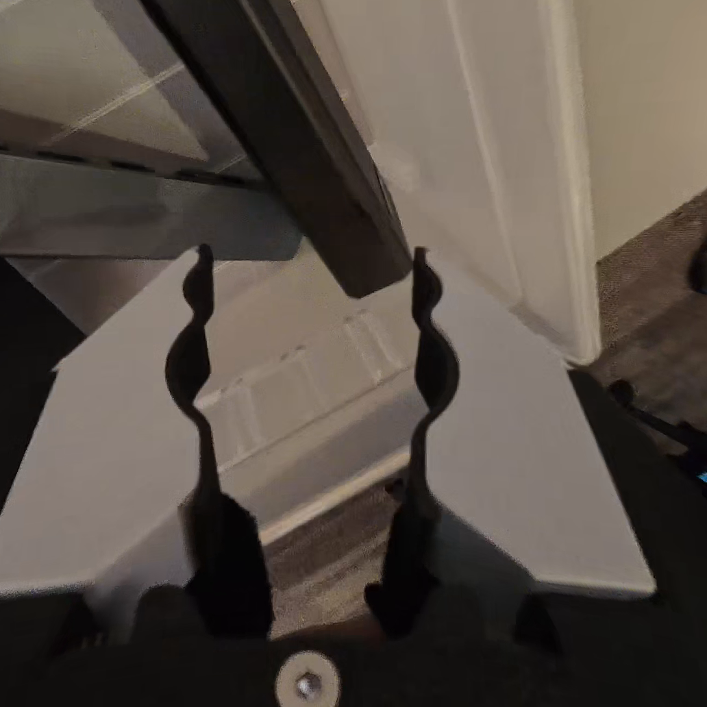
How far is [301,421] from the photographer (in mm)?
168

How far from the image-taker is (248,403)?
0.178 metres

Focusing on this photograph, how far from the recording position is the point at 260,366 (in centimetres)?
18.4

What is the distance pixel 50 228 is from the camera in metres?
0.129

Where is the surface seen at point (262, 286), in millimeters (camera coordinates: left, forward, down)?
(38, 216, -28)

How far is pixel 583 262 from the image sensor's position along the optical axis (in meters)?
0.127

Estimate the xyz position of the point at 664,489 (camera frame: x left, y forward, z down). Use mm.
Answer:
(-40, 77, 17)

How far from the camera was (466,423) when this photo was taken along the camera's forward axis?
84 millimetres

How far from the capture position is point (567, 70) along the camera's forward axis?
0.308 ft

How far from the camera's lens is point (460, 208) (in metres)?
0.158

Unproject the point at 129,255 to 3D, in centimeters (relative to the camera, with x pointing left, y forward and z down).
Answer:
(6.4, 15.0, -2.8)

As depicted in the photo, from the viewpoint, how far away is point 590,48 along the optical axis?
20.6 centimetres
